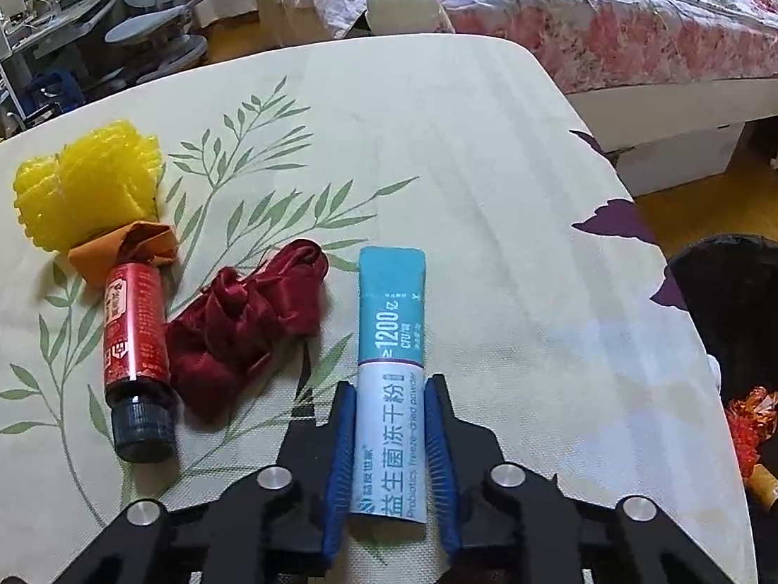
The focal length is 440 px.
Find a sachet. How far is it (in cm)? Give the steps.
Location: (392, 377)
Opposite edges: (356, 389), (423, 392)
Apparent span = sqrt((423 - 356)**2 + (392 - 389)**2) = 67 px
True span ~ 1.9 cm
Distance = focal length * true span / apparent span = 440 * 1.9 / 67 = 12.5 cm
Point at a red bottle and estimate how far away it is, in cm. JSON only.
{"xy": [136, 348], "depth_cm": 11.7}
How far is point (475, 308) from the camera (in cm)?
14.5
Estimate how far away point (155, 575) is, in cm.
5.3
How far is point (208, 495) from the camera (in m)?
0.109
